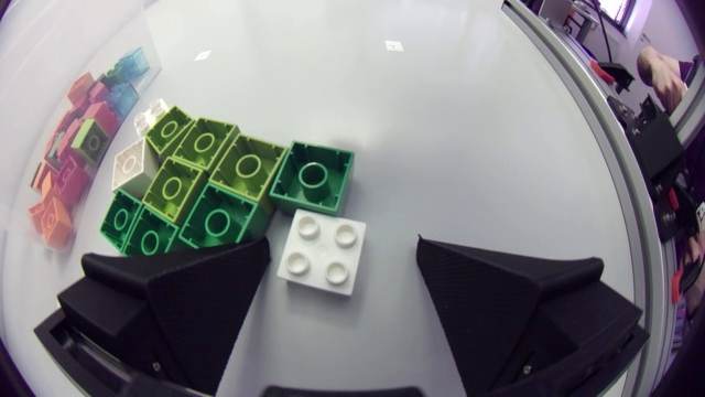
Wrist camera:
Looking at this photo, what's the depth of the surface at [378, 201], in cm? 13.0 centimeters, roughly.
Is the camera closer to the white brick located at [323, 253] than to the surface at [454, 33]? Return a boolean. True
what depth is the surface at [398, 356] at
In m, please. Estimated at 0.091 meters.
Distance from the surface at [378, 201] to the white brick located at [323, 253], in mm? approx 45 millimeters
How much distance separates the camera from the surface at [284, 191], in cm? 11.8 centimeters or so.
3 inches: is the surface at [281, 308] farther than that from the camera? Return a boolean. True
